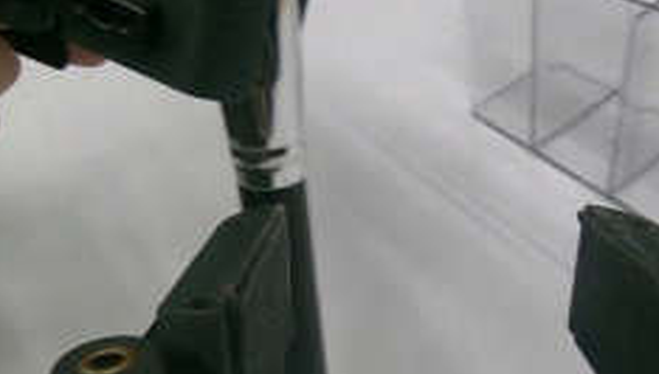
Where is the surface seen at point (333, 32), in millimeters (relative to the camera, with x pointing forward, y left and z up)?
(374, -4, 91)

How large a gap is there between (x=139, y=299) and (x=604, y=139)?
19.3 cm

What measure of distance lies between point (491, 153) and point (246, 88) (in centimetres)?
17.0

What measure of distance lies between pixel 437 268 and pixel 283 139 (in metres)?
0.114

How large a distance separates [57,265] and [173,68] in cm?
18.8

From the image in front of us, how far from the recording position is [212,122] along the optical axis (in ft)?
1.094

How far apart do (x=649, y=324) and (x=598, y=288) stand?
1.5 centimetres

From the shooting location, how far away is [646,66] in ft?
0.615

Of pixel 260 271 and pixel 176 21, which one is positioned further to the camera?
pixel 176 21

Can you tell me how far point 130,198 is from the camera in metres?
0.301

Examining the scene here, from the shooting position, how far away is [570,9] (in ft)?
0.667

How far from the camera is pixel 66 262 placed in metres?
0.279

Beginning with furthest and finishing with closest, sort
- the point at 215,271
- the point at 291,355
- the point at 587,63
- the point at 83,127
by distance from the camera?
1. the point at 83,127
2. the point at 587,63
3. the point at 291,355
4. the point at 215,271

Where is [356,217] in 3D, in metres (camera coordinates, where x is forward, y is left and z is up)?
(0.262, -0.012, -0.014)

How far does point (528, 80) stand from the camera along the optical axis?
0.242m

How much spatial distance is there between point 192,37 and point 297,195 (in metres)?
0.043

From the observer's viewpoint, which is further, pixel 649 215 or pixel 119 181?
pixel 119 181

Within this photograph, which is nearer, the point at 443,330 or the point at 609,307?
the point at 609,307

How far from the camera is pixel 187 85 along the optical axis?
0.123 m

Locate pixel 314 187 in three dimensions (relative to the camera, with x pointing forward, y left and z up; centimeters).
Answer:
(28.2, 0.6, 0.0)

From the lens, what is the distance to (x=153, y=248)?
0.275 m

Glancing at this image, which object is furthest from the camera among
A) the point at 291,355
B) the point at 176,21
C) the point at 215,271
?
the point at 291,355

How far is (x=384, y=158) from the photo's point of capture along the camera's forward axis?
0.285 meters
